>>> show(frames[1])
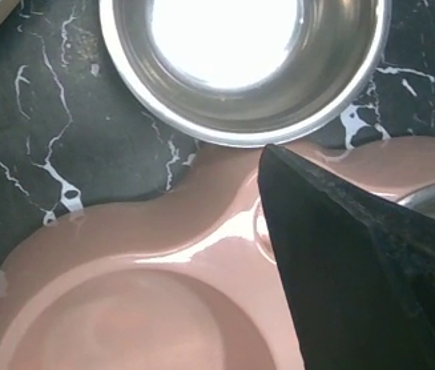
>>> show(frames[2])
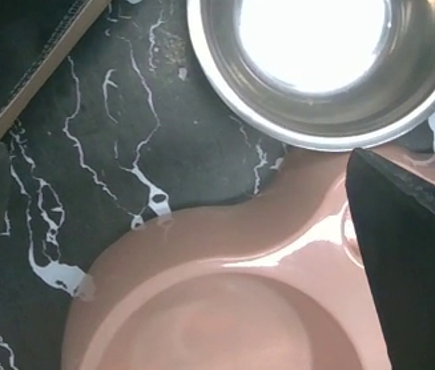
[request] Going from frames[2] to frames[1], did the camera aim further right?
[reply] Yes
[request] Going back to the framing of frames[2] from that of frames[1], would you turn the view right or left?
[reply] Left
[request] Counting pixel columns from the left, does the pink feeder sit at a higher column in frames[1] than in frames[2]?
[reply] No
